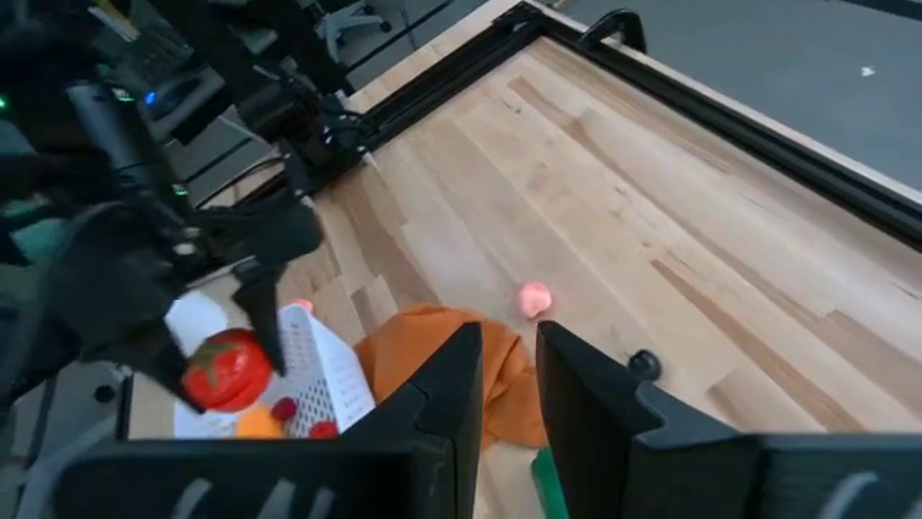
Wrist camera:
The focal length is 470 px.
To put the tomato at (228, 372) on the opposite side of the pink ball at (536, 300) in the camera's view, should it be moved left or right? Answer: right
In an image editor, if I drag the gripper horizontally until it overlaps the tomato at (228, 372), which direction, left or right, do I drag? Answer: left
